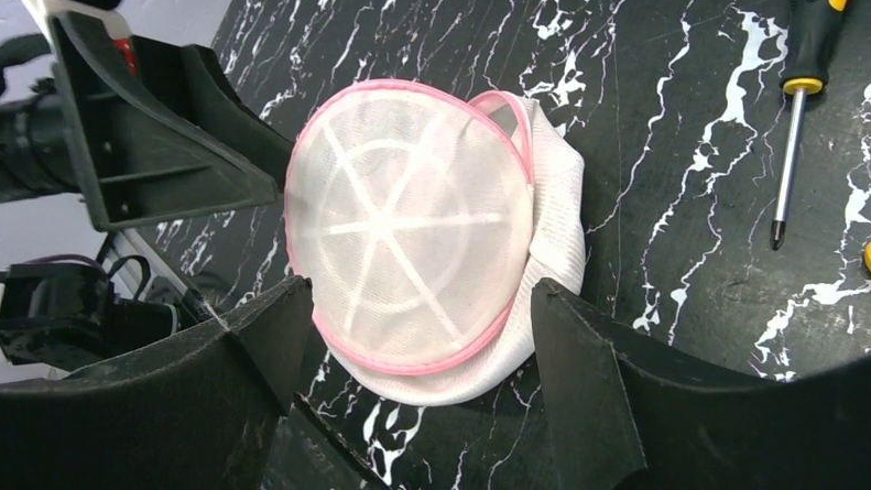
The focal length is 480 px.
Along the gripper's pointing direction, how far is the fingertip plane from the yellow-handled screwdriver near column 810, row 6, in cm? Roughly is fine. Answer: 13cm
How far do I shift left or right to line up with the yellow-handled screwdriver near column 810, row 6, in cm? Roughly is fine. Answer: 18cm right
